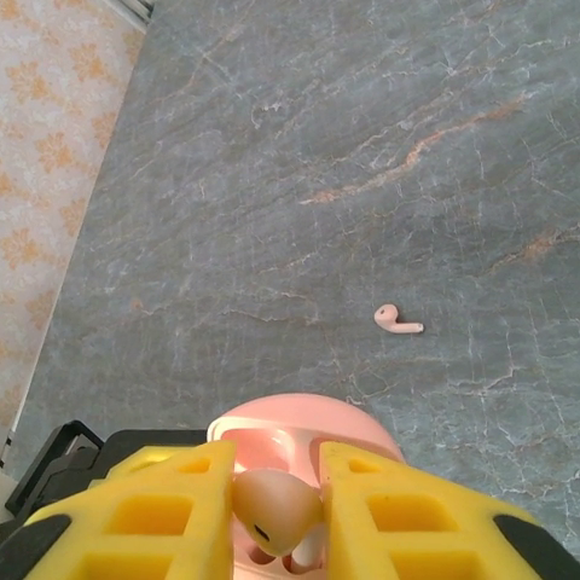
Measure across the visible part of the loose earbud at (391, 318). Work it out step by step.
Actual span ≈ 2.7 cm
Opposite edges: (377, 309), (412, 333)
Span in pixels = sqrt((412 - 377)^2 + (333 - 309)^2) = 42 px
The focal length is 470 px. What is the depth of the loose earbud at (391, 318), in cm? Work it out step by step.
Depth = focal length * actual span / span in pixels = 470 * 2.7 / 42 = 30.2 cm
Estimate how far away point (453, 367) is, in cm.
28.6
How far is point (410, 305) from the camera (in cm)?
31.4
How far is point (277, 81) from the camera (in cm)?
45.9
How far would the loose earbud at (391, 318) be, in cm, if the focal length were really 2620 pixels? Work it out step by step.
Depth = focal length * actual span / span in pixels = 2620 * 2.7 / 42 = 168.4 cm
